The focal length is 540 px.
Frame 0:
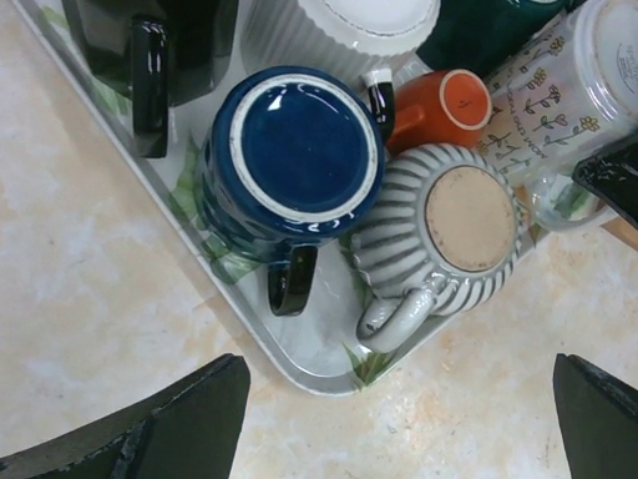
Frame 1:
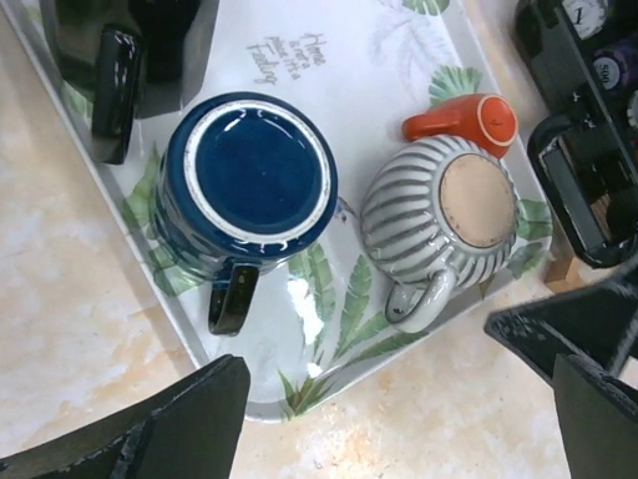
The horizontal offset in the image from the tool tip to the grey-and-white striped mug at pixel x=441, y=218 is 2.5 cm to the right.
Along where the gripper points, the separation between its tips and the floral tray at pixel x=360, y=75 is 29.5 cm.
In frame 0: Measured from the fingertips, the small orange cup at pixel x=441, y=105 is 21.8 cm away.
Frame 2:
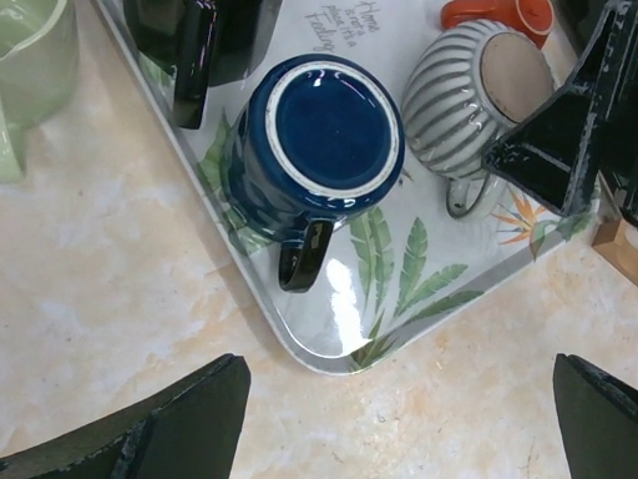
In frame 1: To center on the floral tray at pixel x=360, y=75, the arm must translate left.
